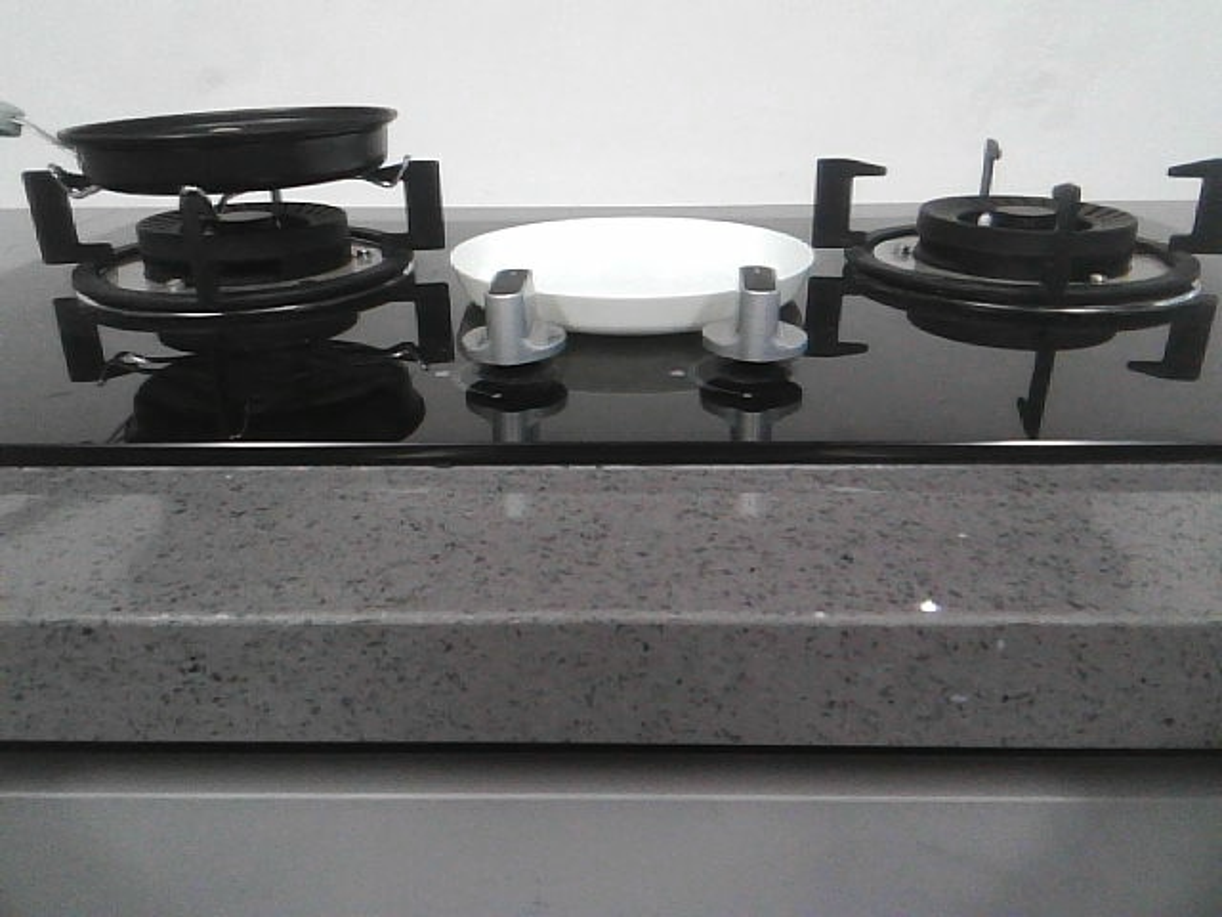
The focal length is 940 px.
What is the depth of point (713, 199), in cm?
78.1
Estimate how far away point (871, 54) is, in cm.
74.2
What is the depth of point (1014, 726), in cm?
24.3
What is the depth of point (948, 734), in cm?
24.4
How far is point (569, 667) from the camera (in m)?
0.239
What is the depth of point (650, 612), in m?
0.235
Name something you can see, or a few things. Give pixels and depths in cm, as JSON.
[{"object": "white round plate", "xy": [575, 260], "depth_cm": 55.8}, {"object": "black frying pan", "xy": [268, 149], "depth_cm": 43.2}, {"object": "chrome wire pan stand", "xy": [75, 182], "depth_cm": 50.3}, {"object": "black glass gas cooktop", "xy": [514, 392], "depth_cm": 36.0}]
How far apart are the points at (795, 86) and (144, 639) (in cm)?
67.1
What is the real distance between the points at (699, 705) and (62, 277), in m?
0.802
